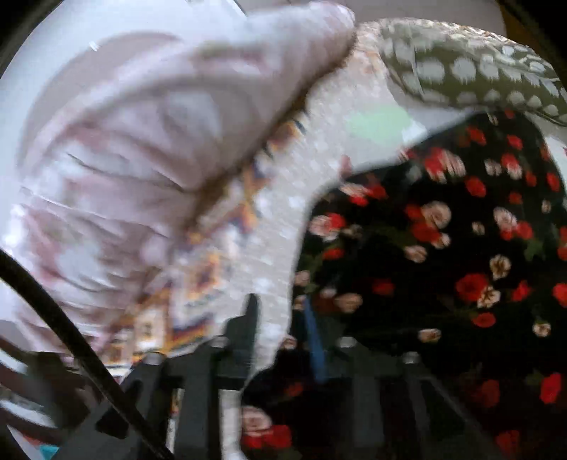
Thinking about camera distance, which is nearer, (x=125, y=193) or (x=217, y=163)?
(x=125, y=193)

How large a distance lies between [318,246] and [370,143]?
0.587 ft

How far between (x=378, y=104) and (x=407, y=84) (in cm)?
6.2

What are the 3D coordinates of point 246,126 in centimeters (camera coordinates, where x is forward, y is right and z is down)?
(28.4, -4.9, -17.1)

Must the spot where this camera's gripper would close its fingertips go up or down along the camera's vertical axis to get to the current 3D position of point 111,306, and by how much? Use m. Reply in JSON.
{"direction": "down", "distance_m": 0.069}

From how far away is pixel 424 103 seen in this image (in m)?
0.217

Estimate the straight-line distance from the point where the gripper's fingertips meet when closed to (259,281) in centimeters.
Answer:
9.0

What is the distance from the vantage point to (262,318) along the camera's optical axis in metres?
0.196

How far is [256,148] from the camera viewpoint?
0.344 m

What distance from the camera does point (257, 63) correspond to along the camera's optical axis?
22.7cm

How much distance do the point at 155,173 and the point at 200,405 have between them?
0.255 metres

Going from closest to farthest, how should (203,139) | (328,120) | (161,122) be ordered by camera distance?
(161,122) < (203,139) < (328,120)

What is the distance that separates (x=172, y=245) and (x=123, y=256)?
8.3cm

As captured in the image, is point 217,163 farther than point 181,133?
Yes

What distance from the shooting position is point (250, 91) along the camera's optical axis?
0.799ft

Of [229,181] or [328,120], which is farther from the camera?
[229,181]

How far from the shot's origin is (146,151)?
20.2cm

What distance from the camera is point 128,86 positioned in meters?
0.153

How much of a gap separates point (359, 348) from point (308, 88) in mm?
438

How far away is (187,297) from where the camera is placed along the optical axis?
26.3 centimetres

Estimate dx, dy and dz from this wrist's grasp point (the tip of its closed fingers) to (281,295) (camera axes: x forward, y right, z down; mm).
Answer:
(69, 1, 12)

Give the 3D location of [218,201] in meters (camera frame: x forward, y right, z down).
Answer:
(0.325, -0.096, -0.066)

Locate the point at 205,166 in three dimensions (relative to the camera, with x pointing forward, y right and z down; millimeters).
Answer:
(278, -103, -107)

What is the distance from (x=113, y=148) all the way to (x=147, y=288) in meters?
0.237

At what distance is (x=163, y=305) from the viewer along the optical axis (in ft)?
0.919

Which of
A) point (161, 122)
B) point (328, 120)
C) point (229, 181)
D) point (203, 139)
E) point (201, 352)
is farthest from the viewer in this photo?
point (229, 181)

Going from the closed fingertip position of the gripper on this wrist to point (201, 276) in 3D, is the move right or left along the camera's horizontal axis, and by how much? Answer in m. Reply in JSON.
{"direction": "left", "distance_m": 0.102}
